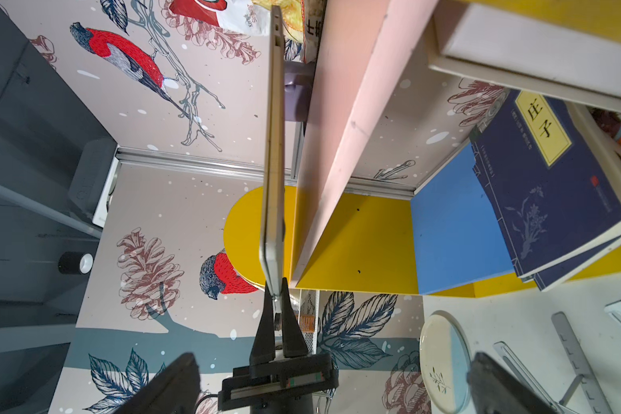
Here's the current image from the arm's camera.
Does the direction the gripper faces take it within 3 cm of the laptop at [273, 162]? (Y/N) N
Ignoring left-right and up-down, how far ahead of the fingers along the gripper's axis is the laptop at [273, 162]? 9.5 cm.
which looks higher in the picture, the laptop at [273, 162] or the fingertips The laptop at [273, 162].
